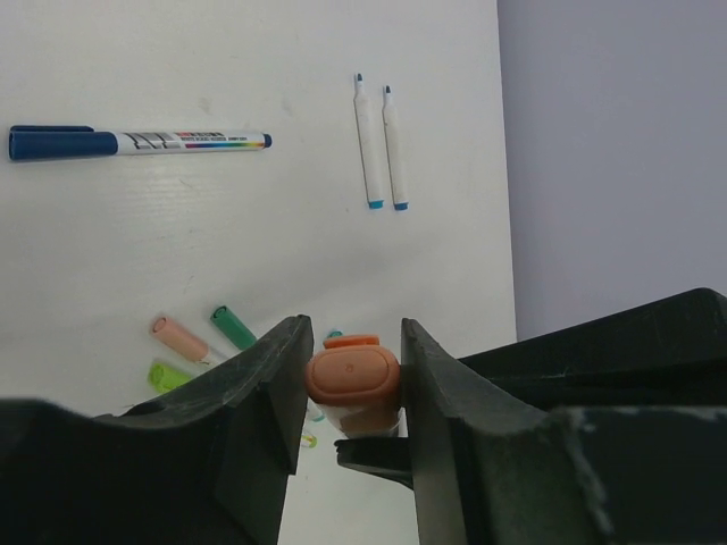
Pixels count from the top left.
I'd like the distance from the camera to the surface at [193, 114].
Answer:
Depth: 0.249 m.
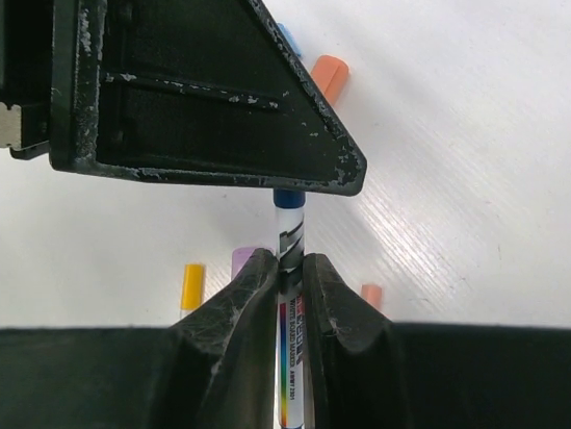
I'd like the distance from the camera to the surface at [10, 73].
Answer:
Depth: 0.087 m.
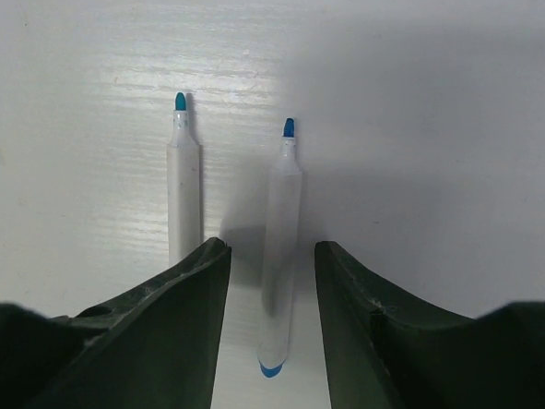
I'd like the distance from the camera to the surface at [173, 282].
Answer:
Depth: 0.092 m.
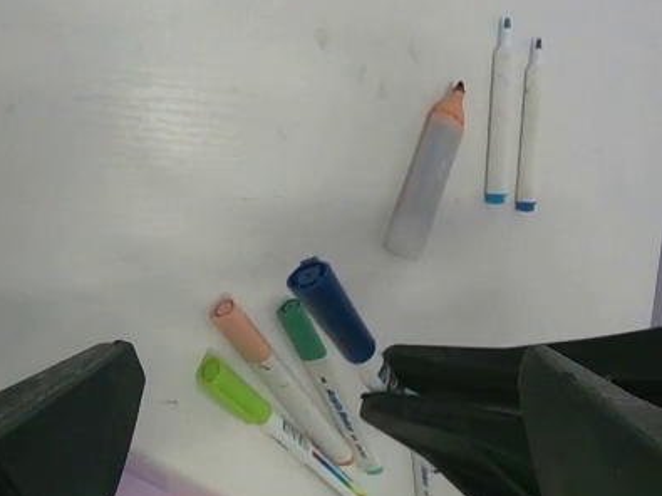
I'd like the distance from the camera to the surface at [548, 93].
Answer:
Depth: 0.456 m.
